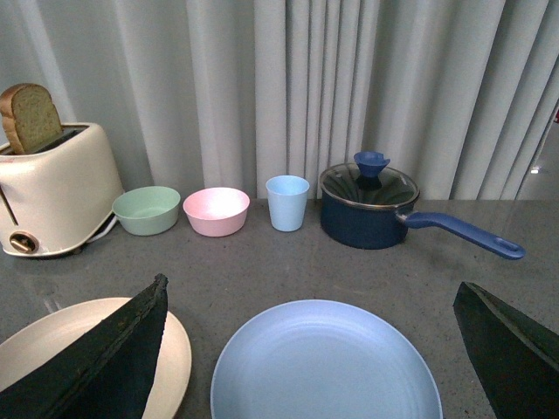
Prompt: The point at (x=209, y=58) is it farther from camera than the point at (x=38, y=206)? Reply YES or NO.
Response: YES.

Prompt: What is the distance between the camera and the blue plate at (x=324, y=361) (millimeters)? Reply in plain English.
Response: 387 mm or so.

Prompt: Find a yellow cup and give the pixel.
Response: I don't see a yellow cup.

